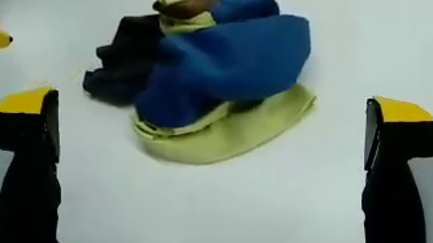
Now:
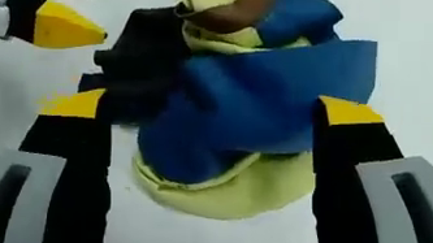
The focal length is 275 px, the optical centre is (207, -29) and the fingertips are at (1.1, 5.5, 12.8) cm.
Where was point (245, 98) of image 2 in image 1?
[208, 60]
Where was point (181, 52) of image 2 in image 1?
[160, 41]
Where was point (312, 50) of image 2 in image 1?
[250, 22]
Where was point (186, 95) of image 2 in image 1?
[164, 63]
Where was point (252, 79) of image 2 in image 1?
[210, 46]
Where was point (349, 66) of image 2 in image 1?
[282, 33]
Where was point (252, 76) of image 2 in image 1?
[210, 43]
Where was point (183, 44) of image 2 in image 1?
[161, 33]
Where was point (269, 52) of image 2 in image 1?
[220, 26]
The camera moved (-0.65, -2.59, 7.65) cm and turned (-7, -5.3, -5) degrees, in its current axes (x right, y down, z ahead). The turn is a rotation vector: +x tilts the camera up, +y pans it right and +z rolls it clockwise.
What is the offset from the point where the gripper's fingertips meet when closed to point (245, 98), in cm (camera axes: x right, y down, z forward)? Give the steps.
Match in image 1: (208, 60)
Lens distortion: too large to triangulate
Estimated depth ≈ 12.6 cm
Right of the camera ≈ 1.9 cm
Down from the camera ≈ 6.4 cm
Offset = (right, down, depth) − fingertips = (1.9, 6.4, 12.6) − (1.1, 5.5, 12.8) = (0.8, 0.9, -0.2) cm
Between the fingers? yes
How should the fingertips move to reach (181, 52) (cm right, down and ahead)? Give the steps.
Match in image 1: (160, 41)
Lens distortion: small
With the camera's turn undone = (160, 41) rotated by (7, 5.3, 5) degrees = (182, 2)
Disparity in y = 2 − 52 = -50 px
Pixels from centre = 2 − (-29) = 31 px
Depth = (focal length × move down − pixels from centre × move ahead) ÷ disparity = (275 × (-2.59) − 31 × 7.65) ÷ (-50) = (-712.25 − 237.15) ÷ (-50) = -949.4 ÷ (-50) = 19.0 cm
Right of the camera ≈ -1.8 cm
Down from the camera ≈ 5.8 cm
Offset = (right, down, depth) − fingertips = (-1.8, 5.8, 19.0) − (1.1, 5.5, 12.8) = (-2.9, 0.3, 6.2) cm
Between the fingers? no
